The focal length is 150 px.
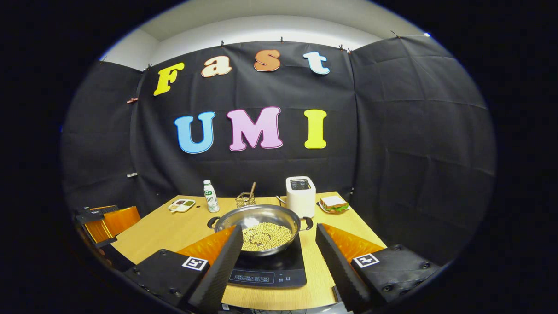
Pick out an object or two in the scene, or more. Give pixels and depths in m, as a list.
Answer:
- induction cooktop [270, 268]: 0.309 m
- wooden counter [166, 231]: 0.471 m
- pot [257, 219]: 0.542 m
- bottle [211, 196]: 0.724 m
- toaster [300, 194]: 0.620 m

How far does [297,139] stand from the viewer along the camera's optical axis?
3.543 ft

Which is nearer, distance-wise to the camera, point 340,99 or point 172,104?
point 172,104

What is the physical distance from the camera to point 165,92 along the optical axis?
33.25 inches

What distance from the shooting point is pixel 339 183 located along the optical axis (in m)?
1.161

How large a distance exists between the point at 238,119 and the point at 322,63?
3.140 feet

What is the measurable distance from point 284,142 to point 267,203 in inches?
19.64

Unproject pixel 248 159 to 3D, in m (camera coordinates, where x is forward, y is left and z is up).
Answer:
(1.048, 0.220, -0.020)

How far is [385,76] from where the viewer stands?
77.3 centimetres

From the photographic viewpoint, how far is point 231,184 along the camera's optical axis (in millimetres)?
1050

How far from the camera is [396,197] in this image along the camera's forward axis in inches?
30.63

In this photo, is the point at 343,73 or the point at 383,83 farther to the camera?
the point at 343,73

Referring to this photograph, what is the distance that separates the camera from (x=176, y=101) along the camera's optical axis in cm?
88.0

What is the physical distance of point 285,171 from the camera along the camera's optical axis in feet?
3.575

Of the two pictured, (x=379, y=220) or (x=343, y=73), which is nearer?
(x=379, y=220)

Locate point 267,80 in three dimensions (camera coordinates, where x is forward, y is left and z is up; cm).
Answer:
(99.6, 8.9, 66.7)

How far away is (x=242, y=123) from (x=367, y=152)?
3.364ft

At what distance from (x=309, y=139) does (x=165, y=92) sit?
4.295 feet
